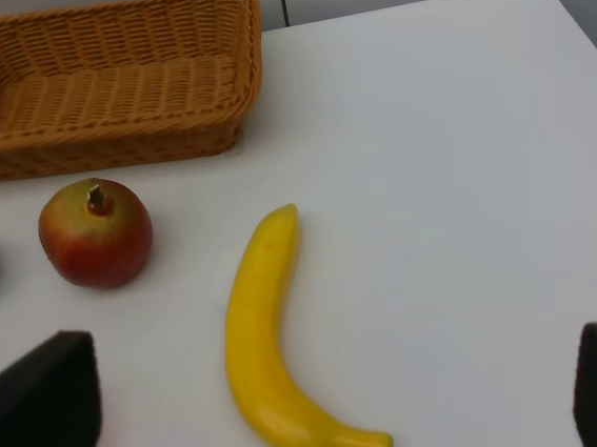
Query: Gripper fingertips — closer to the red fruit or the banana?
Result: the banana
